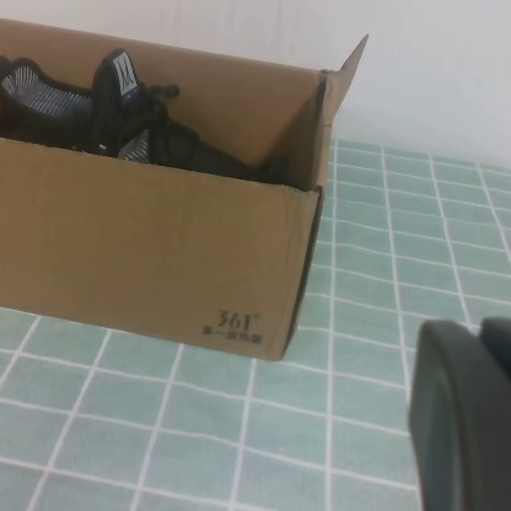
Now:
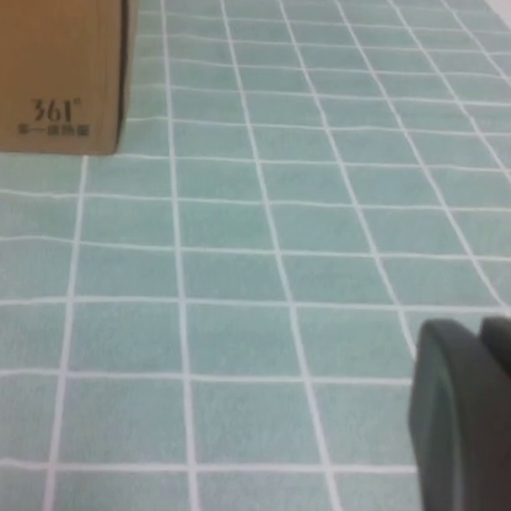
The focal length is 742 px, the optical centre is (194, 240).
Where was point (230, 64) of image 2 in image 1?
[391, 281]
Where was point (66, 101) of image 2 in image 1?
[247, 315]
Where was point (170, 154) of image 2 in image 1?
[328, 368]
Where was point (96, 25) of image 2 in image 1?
[284, 263]
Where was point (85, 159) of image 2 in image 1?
[254, 361]
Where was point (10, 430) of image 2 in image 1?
out of view
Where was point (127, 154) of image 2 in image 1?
[290, 362]
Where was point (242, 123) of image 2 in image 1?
[397, 345]
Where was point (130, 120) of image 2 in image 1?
[296, 328]
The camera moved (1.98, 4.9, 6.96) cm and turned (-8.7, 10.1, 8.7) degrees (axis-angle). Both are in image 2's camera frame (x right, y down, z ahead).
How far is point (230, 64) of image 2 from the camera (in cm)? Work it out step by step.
Match in image 1: (391, 281)
Lens distortion: small
Without the rotation = (391, 281) rotated by (8.7, -10.1, -8.7) degrees = (252, 149)
Disparity in y = 149 − 64 = 85 px
Pixels from centre = 149 − 240 = -91 px
Depth = (focal length × move down − pixels from centre × move ahead) ÷ disparity = (742 × 4.9 − (-91) × 6.96) ÷ 85 = (3635.8 − (-633.36)) ÷ 85 = 4269.16 ÷ 85 = 50.2 cm
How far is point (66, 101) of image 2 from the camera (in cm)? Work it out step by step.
Match in image 1: (247, 315)
Lens distortion: small
Without the rotation = (247, 315) rotated by (8.7, -10.1, -8.7) degrees = (118, 203)
Disparity in y = 203 − 101 = 102 px
Pixels from centre = 203 − 240 = -37 px
Depth = (focal length × move down − pixels from centre × move ahead) ÷ disparity = (742 × 4.9 − (-37) × 6.96) ÷ 102 = (3635.8 − (-257.52)) ÷ 102 = 3893.32 ÷ 102 = 38.2 cm
